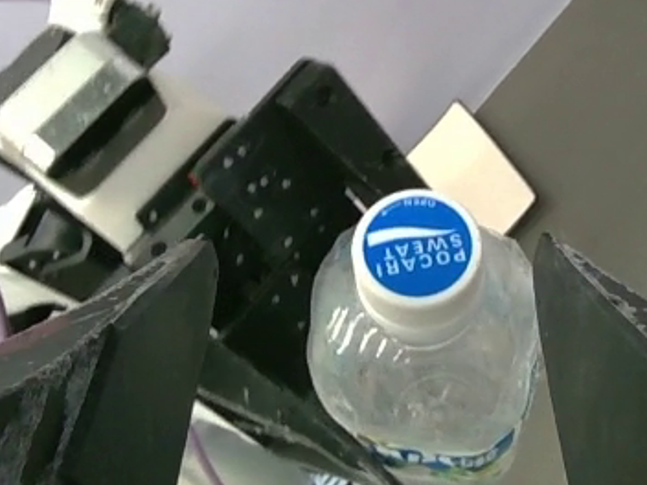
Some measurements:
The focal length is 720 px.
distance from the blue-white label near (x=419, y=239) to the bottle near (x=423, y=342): 0.027 m
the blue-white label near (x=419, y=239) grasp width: 0.024 m
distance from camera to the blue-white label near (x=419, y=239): 0.163 m
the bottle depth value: 0.172 m
